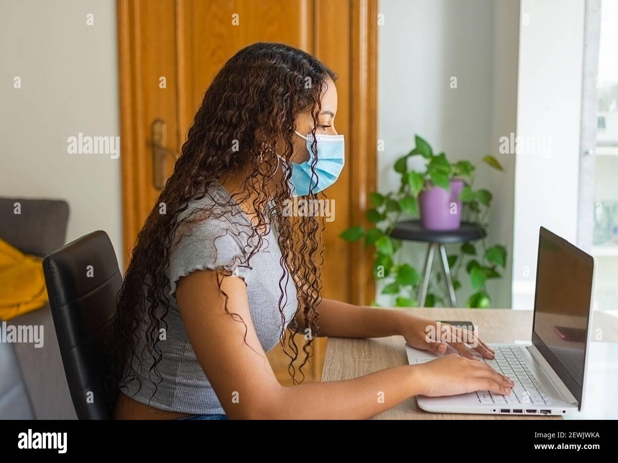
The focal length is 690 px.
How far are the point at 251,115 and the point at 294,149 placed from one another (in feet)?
0.39

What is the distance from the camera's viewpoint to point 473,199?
270 centimetres

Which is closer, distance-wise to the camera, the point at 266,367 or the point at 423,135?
the point at 266,367

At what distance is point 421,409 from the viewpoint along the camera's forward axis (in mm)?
1112

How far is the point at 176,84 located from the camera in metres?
3.04

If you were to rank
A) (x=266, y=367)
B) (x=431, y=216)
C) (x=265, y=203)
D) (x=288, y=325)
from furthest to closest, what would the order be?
(x=431, y=216)
(x=288, y=325)
(x=265, y=203)
(x=266, y=367)

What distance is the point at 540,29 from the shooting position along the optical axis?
2.39 meters

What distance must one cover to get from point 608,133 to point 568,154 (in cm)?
16

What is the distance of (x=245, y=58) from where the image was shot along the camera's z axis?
1.27 m

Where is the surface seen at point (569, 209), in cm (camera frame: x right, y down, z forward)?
(92, -8, 244)

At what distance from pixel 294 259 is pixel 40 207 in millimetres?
1873

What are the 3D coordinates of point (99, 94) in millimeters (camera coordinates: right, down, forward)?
(-930, -610, 3070)

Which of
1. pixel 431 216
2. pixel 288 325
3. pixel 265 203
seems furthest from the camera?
pixel 431 216

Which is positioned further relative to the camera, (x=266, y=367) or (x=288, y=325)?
(x=288, y=325)

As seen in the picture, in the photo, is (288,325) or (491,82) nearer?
(288,325)

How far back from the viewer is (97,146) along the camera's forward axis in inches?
123

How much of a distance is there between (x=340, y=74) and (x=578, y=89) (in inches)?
39.0

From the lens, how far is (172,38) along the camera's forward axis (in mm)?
3015

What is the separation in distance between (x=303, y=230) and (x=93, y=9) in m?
2.06

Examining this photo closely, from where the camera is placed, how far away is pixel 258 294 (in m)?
1.21

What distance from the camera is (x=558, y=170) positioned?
2.43 metres

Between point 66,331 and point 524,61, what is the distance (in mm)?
1861

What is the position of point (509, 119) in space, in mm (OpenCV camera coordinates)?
(746, -417, 2571)
